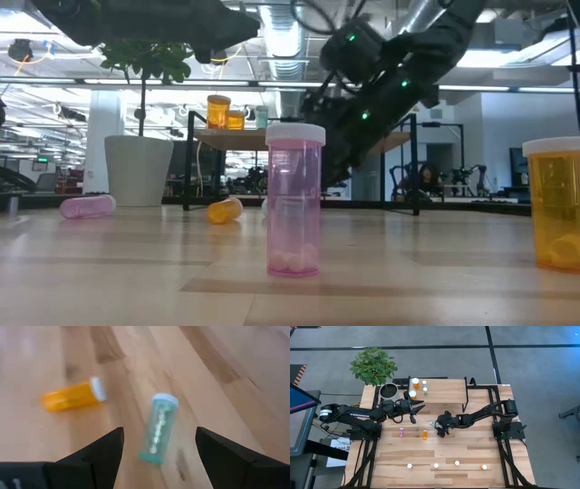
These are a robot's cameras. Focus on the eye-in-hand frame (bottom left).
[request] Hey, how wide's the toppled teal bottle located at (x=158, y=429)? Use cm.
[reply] About 2.5 centimetres.
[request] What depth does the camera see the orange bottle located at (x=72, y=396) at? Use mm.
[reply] Somewhere near 154 millimetres.
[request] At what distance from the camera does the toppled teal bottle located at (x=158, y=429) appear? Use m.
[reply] 0.152 metres, roughly.
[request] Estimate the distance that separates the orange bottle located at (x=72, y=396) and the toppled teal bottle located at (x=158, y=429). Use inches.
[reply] Somewhere around 3.8 inches.
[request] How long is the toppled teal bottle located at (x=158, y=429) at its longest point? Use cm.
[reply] Probably 7.6 centimetres.
